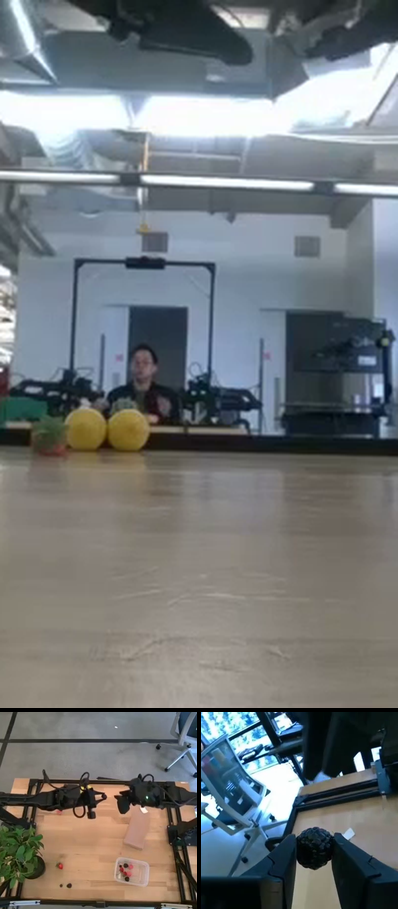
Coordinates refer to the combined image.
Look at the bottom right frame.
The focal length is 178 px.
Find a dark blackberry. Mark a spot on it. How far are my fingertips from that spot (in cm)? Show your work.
Where the fingertips would meet: at (314, 843), depth ≈ 11.0 cm
Dark blackberry: at (314, 848), depth ≈ 10.1 cm
Forward = object depth - fingertip depth = 10.1 - 11.0 = -0.9 cm
Right of the fingertips ≈ -0.1 cm
Down from the fingertips ≈ 0.1 cm
Distance = √(forward² + right² + down²) = √((-0.9)² + (-0.1)² + 0.1²) = 0.9 cm
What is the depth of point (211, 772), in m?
1.340
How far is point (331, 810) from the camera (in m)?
0.610
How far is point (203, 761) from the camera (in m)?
1.261
